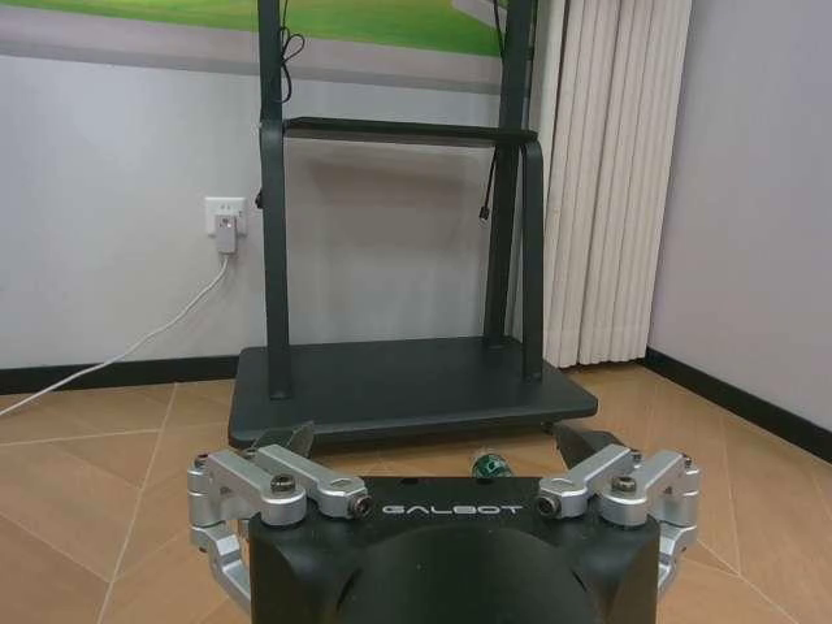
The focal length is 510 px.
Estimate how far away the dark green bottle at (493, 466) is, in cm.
82.2
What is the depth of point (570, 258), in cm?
124.9
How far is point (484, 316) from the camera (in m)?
1.397
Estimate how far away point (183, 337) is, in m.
1.182
